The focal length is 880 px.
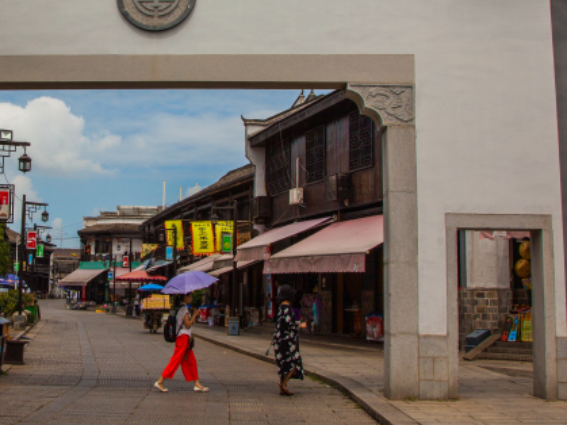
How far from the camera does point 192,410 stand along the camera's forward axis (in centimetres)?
1307

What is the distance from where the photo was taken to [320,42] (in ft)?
47.0

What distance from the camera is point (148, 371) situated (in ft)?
63.4

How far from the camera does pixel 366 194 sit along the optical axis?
2779 cm

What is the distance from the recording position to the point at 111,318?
2072 inches

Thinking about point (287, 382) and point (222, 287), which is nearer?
point (287, 382)

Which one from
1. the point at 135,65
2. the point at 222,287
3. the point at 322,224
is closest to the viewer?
the point at 135,65

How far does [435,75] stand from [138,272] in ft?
140

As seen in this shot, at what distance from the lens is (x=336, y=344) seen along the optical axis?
28022 mm

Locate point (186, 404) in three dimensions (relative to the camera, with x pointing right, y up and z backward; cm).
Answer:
(-152, -294, -1381)

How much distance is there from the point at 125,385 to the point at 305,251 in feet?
35.2

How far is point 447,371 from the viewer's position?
46.0 ft

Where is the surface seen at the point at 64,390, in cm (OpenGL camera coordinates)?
(-369, -301, -1475)

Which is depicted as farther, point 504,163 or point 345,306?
point 345,306

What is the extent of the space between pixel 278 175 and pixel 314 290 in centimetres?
595

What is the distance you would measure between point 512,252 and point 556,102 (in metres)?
10.2

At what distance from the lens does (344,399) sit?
1489 centimetres

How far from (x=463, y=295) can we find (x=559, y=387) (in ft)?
34.0

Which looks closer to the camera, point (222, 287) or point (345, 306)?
point (345, 306)

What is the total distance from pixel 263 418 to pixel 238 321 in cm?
2327

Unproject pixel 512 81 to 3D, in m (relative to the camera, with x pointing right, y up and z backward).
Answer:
(3.52, 2.08, -14.66)

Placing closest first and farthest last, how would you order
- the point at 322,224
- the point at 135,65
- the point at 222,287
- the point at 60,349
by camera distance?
the point at 135,65 → the point at 60,349 → the point at 322,224 → the point at 222,287

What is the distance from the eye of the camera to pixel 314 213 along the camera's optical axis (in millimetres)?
32004
